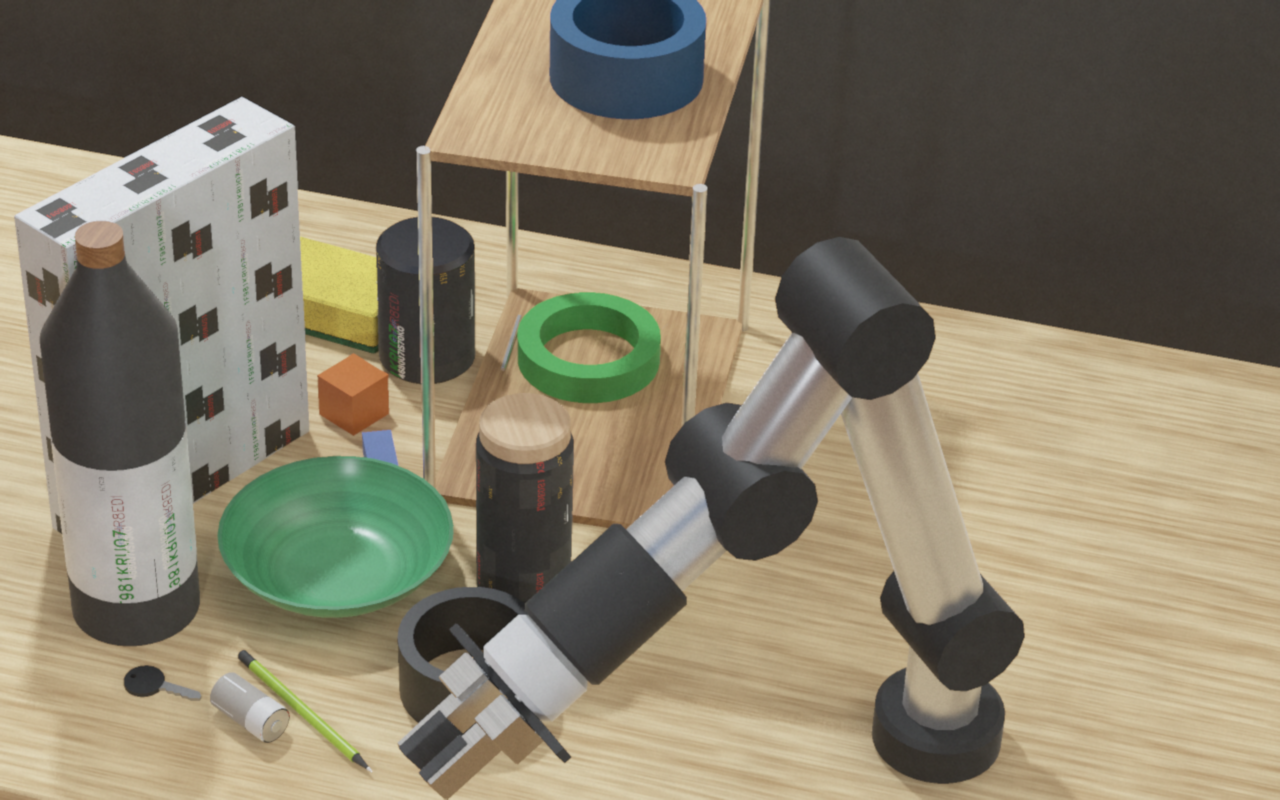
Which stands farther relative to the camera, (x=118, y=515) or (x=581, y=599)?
(x=118, y=515)

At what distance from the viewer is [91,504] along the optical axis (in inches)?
75.39

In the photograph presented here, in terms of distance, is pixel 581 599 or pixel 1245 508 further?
pixel 1245 508

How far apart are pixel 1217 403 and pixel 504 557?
59.9 cm

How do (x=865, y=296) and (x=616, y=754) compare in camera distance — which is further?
(x=616, y=754)

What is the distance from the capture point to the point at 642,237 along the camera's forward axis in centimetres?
254.2

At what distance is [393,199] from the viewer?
2589mm

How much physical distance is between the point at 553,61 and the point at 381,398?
1.086 ft

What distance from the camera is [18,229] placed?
75.63 inches

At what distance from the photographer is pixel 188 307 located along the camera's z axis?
200.9 cm

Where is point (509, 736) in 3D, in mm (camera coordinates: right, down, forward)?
(-76, 195, 1699)

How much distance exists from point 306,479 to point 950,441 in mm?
482

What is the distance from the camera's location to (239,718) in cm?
191.8

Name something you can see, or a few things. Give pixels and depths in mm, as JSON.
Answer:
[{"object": "battery", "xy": [249, 707], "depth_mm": 1914}, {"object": "block", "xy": [353, 394], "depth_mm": 2155}]

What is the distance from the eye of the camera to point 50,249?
1.905 m

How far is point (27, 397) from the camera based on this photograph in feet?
7.218

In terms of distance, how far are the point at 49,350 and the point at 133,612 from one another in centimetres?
21.1

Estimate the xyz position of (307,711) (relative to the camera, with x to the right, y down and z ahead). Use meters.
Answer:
(-0.220, 0.206, 1.936)
